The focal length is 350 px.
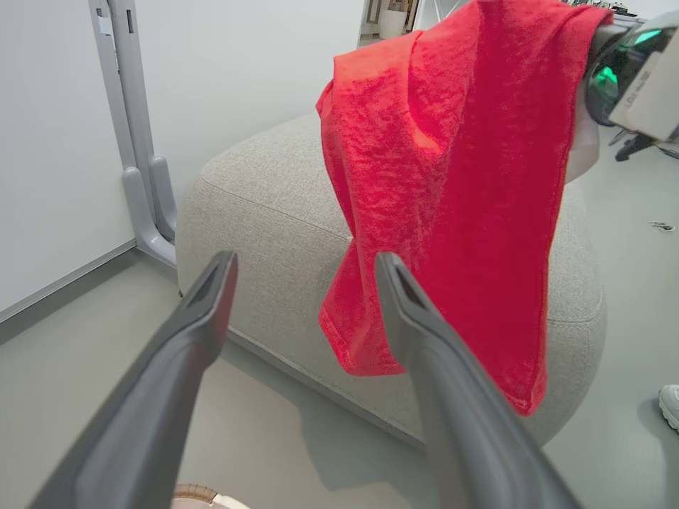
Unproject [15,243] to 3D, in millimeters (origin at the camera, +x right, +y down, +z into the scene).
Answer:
(-510, -16, 475)

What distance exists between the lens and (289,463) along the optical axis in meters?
0.496

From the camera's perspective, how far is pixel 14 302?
0.507 metres

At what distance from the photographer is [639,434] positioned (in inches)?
25.13

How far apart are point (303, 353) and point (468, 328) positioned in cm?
26.6

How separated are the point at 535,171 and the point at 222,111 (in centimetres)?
76.8

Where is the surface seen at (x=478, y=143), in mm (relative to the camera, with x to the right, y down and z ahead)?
(80, -65, 210)

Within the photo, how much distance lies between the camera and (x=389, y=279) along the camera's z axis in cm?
9.7

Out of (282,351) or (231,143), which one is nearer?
(282,351)

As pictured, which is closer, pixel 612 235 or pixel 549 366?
pixel 549 366

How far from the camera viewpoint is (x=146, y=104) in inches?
23.78

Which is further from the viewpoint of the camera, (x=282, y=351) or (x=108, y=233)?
(x=108, y=233)

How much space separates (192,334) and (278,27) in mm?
998

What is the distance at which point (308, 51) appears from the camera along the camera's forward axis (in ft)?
3.357

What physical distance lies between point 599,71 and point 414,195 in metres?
0.106

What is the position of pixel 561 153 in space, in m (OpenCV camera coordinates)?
(0.116, -0.053, 0.193)

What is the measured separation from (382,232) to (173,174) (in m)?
0.671

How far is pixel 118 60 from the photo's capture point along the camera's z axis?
533mm

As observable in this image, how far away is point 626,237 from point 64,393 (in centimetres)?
156.2

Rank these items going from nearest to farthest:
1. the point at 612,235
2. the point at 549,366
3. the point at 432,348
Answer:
1. the point at 432,348
2. the point at 549,366
3. the point at 612,235

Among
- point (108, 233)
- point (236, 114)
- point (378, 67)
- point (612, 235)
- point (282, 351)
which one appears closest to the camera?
point (378, 67)

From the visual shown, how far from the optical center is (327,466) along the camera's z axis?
505 mm

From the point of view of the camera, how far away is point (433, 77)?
0.204m
